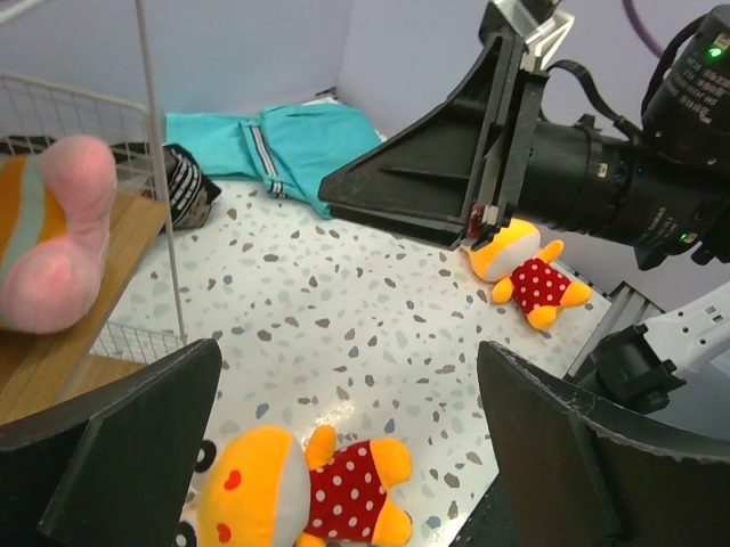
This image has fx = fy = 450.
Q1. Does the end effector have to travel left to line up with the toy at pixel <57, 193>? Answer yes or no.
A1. yes

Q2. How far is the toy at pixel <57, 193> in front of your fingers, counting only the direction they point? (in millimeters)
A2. 86 millimeters from the fingertips.

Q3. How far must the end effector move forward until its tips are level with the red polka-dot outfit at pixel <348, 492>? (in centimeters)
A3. 3.8 centimeters from the fingertips.

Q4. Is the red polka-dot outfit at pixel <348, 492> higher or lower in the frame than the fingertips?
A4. In the frame, the red polka-dot outfit at pixel <348, 492> appears lower than the fingertips.

